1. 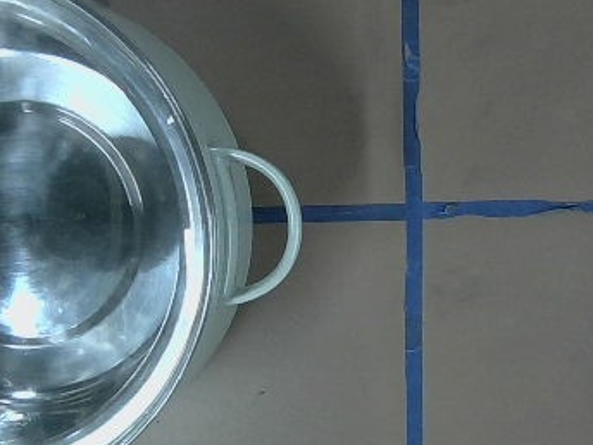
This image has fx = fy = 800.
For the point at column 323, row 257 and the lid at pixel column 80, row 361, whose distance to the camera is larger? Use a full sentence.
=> Of the point at column 323, row 257 and the lid at pixel column 80, row 361, the camera is farther from the point at column 323, row 257.
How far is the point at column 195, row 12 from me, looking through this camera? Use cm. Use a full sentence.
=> The distance from the camera to the point at column 195, row 12 is 46.6 centimeters.
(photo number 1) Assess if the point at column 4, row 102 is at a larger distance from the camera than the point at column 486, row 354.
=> No.
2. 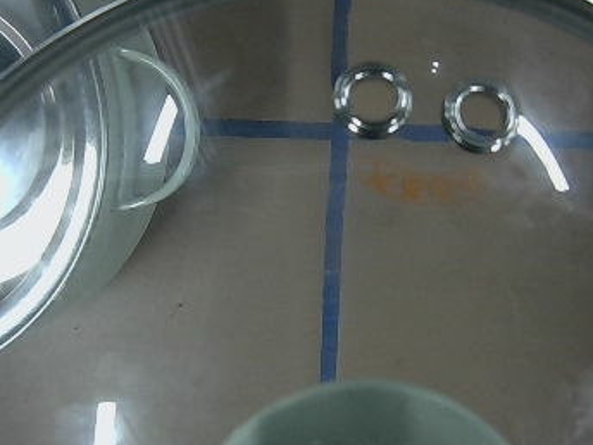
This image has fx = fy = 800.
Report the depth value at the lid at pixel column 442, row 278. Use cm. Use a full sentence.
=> The lid at pixel column 442, row 278 lies at roughly 46.2 centimeters from the camera.
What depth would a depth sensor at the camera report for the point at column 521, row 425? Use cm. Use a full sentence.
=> The point at column 521, row 425 sits 44.9 centimeters from the camera.
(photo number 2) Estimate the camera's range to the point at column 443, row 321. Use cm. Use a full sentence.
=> The camera is separated from the point at column 443, row 321 by 46.4 centimeters.
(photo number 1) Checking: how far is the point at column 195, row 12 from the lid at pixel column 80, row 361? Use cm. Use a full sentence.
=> Taking depth into account, the point at column 195, row 12 and the lid at pixel column 80, row 361 are 20.8 centimeters apart.
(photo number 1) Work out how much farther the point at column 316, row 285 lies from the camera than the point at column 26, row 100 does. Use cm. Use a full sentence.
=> The front-to-back separation from the point at column 26, row 100 back to the point at column 316, row 285 is 8.0 centimeters.
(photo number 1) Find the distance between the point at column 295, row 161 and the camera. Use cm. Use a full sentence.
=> The picture puts the point at column 295, row 161 at a depth of 46.8 centimeters.
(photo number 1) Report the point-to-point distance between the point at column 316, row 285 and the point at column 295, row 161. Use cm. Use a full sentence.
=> The segment joining the point at column 316, row 285 and the point at column 295, row 161 has a length of 7.4 centimeters.
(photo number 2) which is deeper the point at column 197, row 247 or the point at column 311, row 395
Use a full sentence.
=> Depth comparison of the point at column 197, row 247 and the point at column 311, row 395: the farther is the point at column 197, row 247.
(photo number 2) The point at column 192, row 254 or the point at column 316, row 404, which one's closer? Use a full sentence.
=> In the depth comparison of the point at column 316, row 404 and the point at column 192, row 254, the closer one is the point at column 316, row 404.
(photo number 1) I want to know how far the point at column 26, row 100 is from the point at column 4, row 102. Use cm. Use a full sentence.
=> The direct distance between the point at column 26, row 100 and the point at column 4, row 102 works out to 1.1 centimeters.
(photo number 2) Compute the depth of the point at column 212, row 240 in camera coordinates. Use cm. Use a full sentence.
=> In camera coordinates, the point at column 212, row 240 has a depth of 47.0 centimeters.
